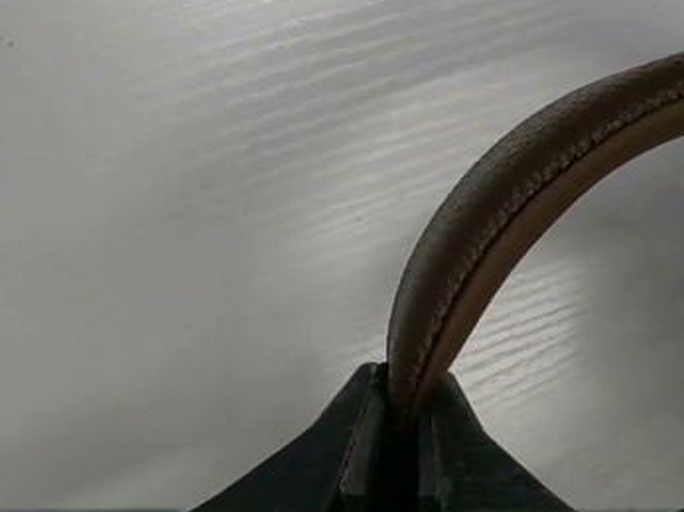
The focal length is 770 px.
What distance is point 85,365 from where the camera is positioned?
185 millimetres

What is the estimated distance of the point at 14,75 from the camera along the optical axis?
0.176m

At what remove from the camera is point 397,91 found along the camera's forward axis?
19.1cm

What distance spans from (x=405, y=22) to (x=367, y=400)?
0.345 ft

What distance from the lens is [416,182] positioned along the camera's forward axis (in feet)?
0.638

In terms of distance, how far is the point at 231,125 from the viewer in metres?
0.185

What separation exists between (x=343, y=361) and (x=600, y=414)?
0.252 feet

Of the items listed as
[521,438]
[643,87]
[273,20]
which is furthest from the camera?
[521,438]

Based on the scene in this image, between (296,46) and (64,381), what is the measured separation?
94 millimetres

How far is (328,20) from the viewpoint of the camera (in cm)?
18.6

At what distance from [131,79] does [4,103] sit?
1.04 inches

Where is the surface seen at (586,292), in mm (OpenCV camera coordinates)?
(67, 10, 207)

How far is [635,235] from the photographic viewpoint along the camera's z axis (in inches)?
8.17

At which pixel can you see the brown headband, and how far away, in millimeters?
(590, 132), 116 millimeters

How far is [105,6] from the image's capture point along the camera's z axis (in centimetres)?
17.7

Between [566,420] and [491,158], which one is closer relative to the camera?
[491,158]

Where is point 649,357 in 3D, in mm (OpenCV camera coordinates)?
(89, 29, 212)

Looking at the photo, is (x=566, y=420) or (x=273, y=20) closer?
(x=273, y=20)
